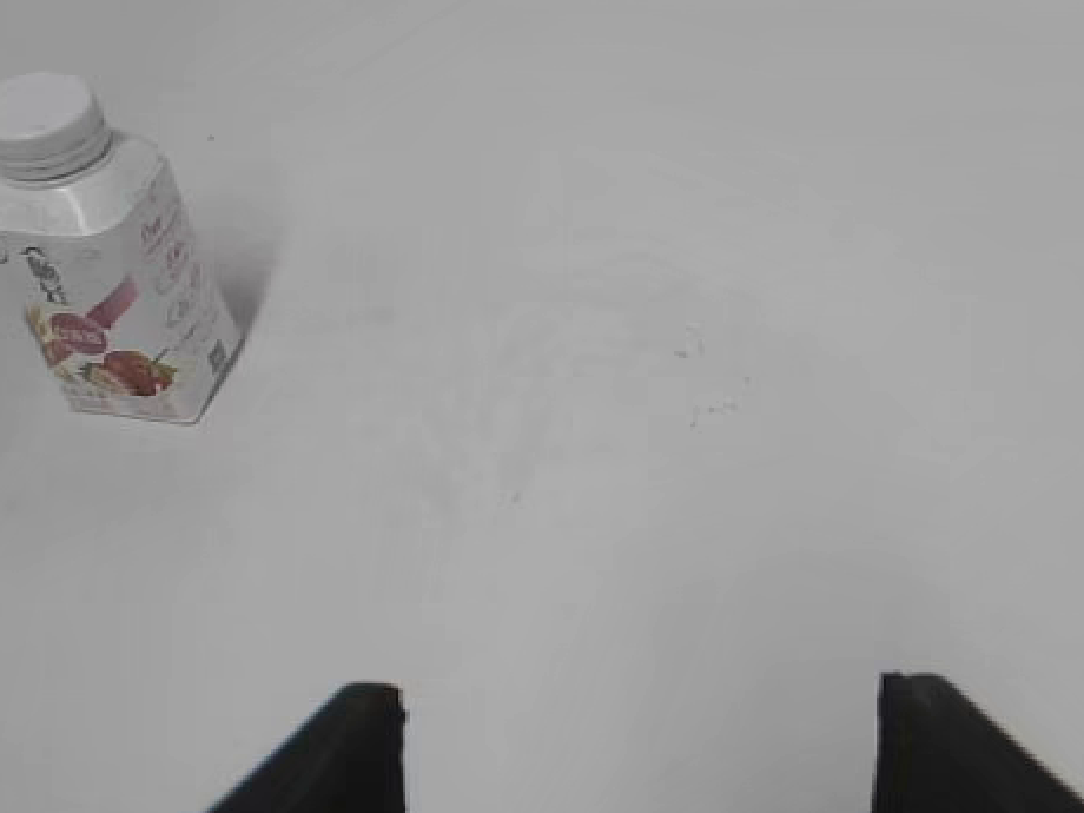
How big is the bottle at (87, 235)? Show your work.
Physical size ~ 12.9 cm
Endpoints: (15, 79), (172, 419)
Size in the image = sqrt((172 - 15)**2 + (419 - 79)**2) = 374 px
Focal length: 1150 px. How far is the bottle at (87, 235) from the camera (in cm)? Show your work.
Depth = focal length * physical size / size in the image = 1150 * 12.9 / 374 = 39.7 cm
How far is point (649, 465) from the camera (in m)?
0.444
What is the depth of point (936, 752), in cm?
10.0
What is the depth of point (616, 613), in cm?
40.4
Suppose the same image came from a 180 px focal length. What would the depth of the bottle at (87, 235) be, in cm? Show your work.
Depth = focal length * physical size / size in the image = 180 * 12.9 / 374 = 6.2 cm
